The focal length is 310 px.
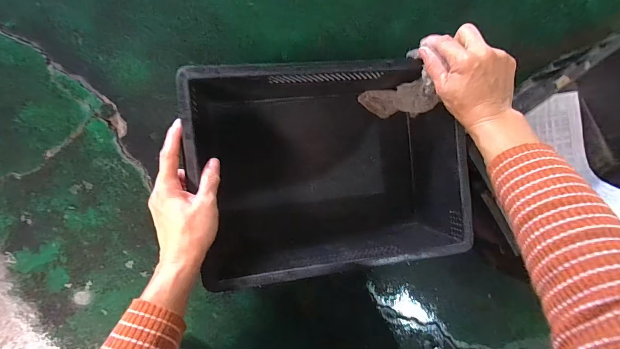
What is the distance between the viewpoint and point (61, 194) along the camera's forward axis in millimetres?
418

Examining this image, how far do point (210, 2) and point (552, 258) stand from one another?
1.646 ft

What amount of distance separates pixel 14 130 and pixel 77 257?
18.3 cm

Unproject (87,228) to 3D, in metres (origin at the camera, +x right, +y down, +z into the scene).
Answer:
(-0.299, 0.073, 0.424)

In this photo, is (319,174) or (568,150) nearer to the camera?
(319,174)

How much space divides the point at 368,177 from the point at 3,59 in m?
0.52

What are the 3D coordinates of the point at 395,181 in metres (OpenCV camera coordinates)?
(0.136, 0.012, 0.499)

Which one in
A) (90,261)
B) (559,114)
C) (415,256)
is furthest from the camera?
(559,114)

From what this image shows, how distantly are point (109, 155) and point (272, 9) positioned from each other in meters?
0.31

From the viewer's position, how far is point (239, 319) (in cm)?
47.2

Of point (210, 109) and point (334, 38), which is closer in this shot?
point (210, 109)

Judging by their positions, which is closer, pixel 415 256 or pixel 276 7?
pixel 415 256

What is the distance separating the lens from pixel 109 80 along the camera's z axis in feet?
1.41

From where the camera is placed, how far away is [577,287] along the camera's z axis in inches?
8.79

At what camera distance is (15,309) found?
0.41 metres

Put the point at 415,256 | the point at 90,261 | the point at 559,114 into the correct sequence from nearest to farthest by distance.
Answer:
the point at 415,256 → the point at 90,261 → the point at 559,114

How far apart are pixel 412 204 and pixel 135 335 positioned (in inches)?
15.57

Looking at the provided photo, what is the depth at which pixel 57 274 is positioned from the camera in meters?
0.42

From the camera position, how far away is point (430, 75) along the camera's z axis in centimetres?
36.8

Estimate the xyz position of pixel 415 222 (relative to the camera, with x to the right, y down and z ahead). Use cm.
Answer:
(16.0, 7.4, 48.0)

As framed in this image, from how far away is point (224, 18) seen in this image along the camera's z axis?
45.5 cm

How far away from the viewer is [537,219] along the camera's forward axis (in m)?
0.26

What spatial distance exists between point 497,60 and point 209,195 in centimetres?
32.9
